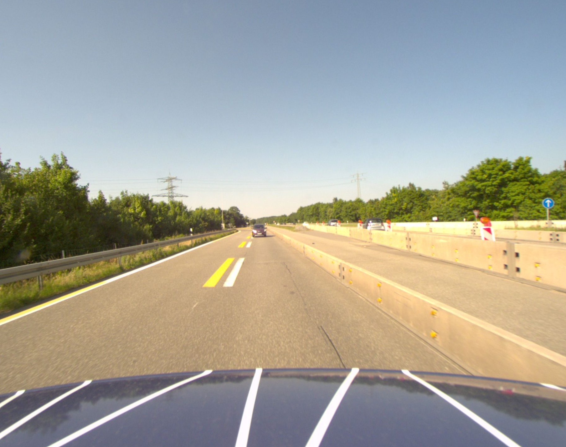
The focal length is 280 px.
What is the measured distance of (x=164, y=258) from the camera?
1400 centimetres

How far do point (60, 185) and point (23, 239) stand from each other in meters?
5.02

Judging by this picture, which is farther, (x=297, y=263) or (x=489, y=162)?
(x=489, y=162)

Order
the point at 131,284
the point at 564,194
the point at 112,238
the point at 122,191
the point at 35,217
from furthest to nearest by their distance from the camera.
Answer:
the point at 564,194 > the point at 122,191 > the point at 112,238 > the point at 35,217 > the point at 131,284

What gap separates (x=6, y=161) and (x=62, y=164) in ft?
19.0

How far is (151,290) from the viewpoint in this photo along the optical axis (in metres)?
7.22

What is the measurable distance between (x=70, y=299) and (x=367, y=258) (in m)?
10.7

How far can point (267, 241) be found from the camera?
25004 millimetres

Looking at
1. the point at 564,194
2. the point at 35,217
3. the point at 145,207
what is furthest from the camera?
the point at 564,194

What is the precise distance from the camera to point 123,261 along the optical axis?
11.0 meters

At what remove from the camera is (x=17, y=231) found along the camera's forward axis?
9961mm

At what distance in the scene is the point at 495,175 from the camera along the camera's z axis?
38.3m

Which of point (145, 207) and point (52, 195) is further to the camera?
point (145, 207)

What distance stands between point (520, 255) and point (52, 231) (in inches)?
607

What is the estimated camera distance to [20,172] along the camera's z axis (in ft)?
42.1

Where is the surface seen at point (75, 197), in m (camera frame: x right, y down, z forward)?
(-12.22, -1.51, 15.67)

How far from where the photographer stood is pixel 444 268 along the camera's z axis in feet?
31.8

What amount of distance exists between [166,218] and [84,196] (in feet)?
51.4

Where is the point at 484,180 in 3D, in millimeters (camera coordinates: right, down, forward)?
(26289, -5666, 40319)

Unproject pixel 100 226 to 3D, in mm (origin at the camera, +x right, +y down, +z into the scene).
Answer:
(-12903, 225, 18884)

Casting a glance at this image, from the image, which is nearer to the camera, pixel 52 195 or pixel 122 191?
pixel 52 195

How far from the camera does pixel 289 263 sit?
1147cm

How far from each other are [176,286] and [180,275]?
1816 millimetres
